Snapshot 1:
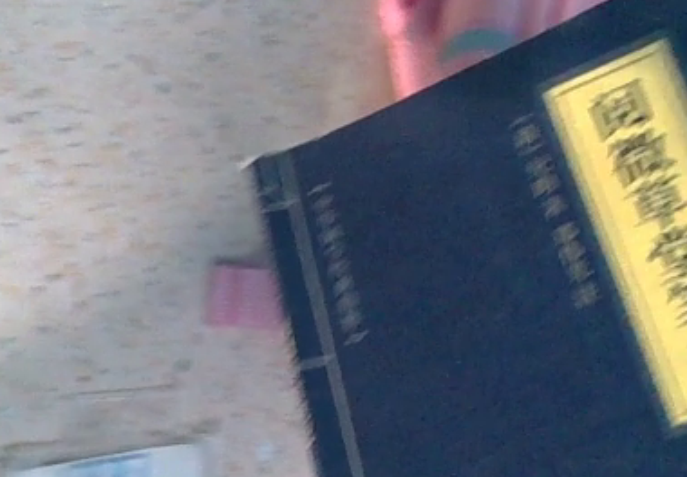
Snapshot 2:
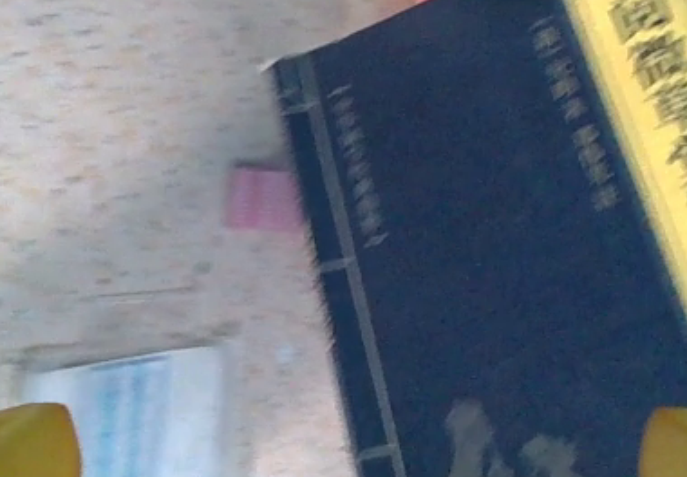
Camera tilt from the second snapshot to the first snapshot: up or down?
Up
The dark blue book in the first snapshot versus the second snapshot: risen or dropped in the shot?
Dropped
